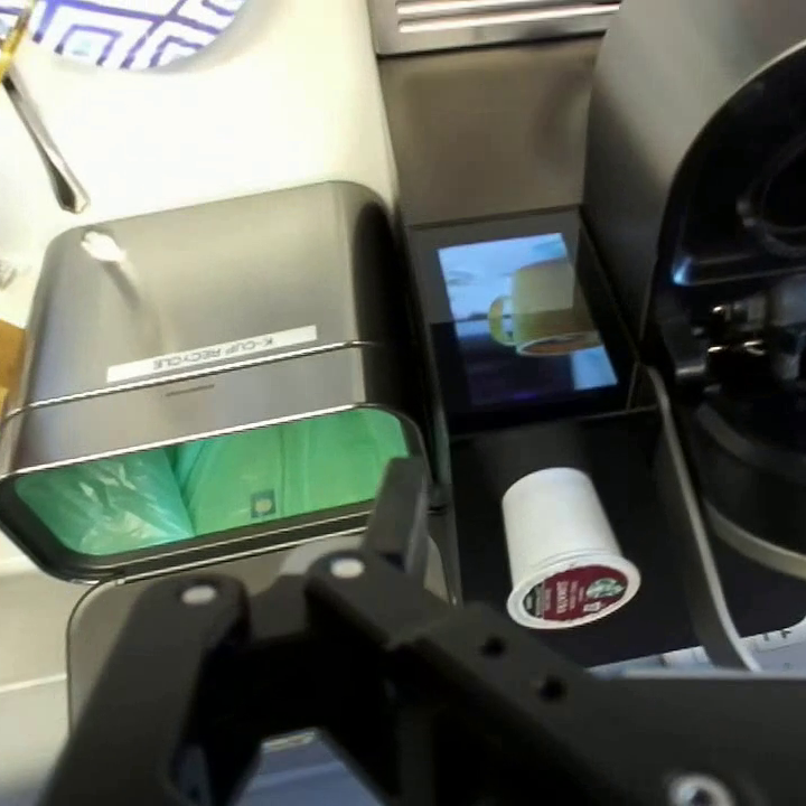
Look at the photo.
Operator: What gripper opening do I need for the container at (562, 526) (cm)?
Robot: 4.1
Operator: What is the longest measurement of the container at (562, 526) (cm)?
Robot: 6.2
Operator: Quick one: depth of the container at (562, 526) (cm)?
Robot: 29.7
